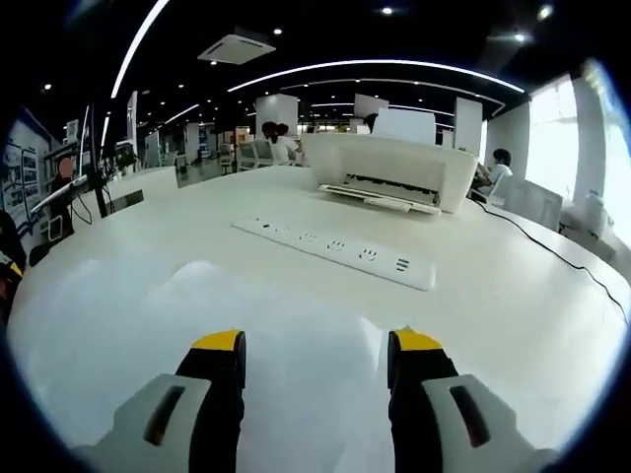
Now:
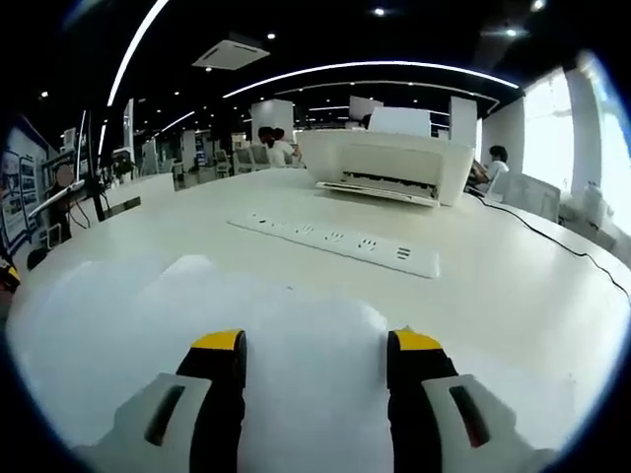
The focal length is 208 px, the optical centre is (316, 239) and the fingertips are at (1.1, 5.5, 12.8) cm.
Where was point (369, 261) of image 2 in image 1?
[368, 272]
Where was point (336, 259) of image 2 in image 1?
[337, 269]
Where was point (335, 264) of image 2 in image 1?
[336, 274]
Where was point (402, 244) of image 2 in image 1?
[402, 255]
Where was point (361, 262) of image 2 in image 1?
[361, 273]
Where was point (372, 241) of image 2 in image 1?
[372, 252]
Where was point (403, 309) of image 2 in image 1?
[400, 320]
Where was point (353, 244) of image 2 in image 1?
[354, 254]
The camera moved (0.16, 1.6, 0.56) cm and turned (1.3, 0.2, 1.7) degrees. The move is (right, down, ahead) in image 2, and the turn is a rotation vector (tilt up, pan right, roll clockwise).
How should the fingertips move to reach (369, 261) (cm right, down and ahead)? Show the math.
Same point in image 1: (368, 272)
Lens distortion: small
With the camera's turn undone = (368, 272) rotated by (-1.3, -0.2, -1.7) degrees = (368, 275)
Shift in y = 275 - 261 = 14 px
Pixels from centre = 275 - 239 = 36 px
Depth = (focal length * move down - pixels from centre * move ahead) / shift = (208 * 1.6 - 36 * 0.56) / 14 = (332.8 - 20.16) / 14 = 312.64 / 14 = 22.3 cm
Right of the camera ~ 5.9 cm
Down from the camera ~ 2.4 cm
Offset = (right, down, depth) - fingertips = (5.9, 2.4, 22.3) - (1.1, 5.5, 12.8) = (4.8, -3.1, 9.5) cm
Between the fingers? no
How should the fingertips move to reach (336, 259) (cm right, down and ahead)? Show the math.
Same point in image 1: (337, 269)
Lens distortion: small
With the camera's turn undone = (337, 269) rotated by (-1.3, -0.2, -1.7) degrees = (337, 273)
Shift in y = 273 - 259 = 14 px
Pixels from centre = 273 - 239 = 34 px
Depth = (focal length * move down - pixels from centre * move ahead) / shift = (208 * 1.6 - 34 * 0.56) / 14 = (332.8 - 19.04) / 14 = 313.76 / 14 = 22.4 cm
Right of the camera = (x - centre x) * depth / focal length = (336 - 316) * 22.4 / 208 = 2.2 cm
Down from the camera = (y - centre y) * depth / focal length = (259 - 239) * 22.4 / 208 = 2.2 cm
Offset = (right, down, depth) - fingertips = (2.2, 2.2, 22.4) - (1.1, 5.5, 12.8) = (1.1, -3.3, 9.6) cm
Between the fingers? no
